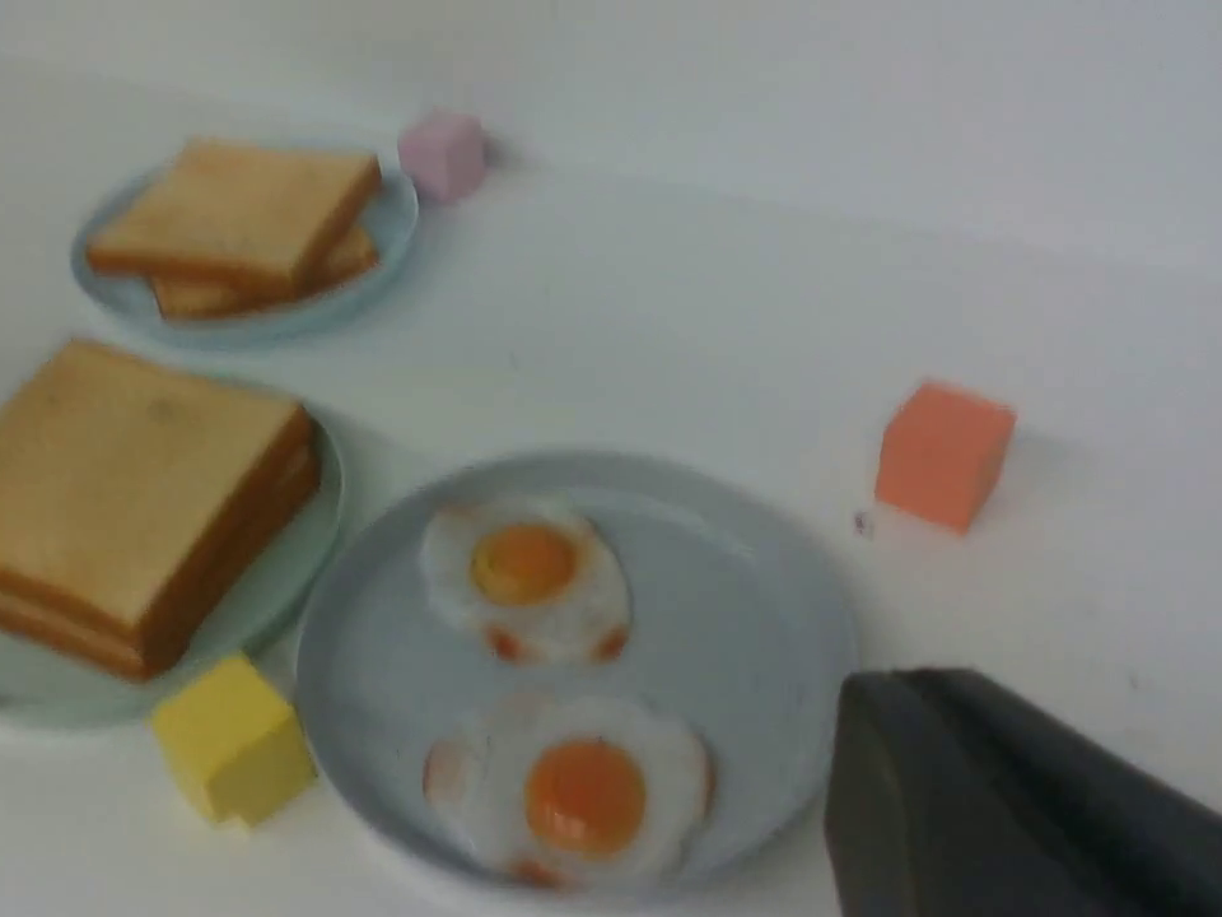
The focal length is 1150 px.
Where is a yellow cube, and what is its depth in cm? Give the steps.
Location: (225, 727)
Opposite edges: (191, 683), (278, 809)
Span in the image = √((278 - 191)² + (809 - 683)²) = 153 px
Actual span ≈ 4.9 cm
Depth = focal length · actual span / span in the image = 1150 · 4.9 / 153 = 36.8 cm
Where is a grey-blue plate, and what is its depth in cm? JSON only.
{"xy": [741, 651], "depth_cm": 40.1}
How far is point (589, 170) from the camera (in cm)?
65.9
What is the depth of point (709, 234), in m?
0.597
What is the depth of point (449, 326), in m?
0.566
